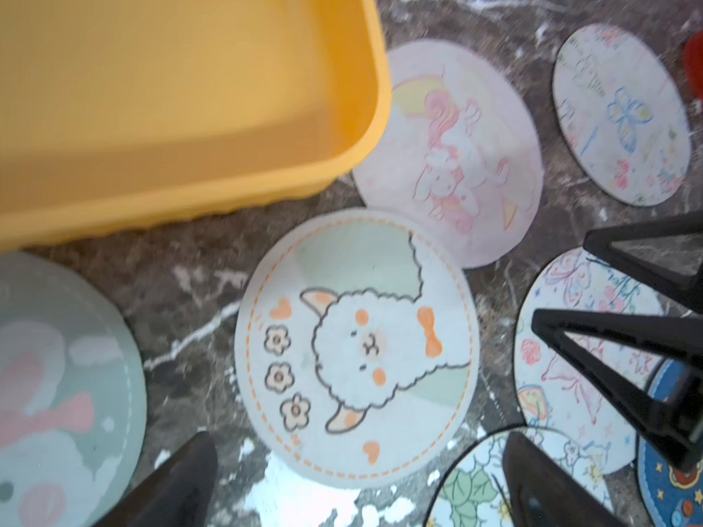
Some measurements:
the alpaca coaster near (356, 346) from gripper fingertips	122 millimetres.
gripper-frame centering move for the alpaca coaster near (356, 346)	1 millimetre left / 53 millimetres down.
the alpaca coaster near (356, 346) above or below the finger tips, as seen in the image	Above.
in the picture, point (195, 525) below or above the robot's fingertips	Below.
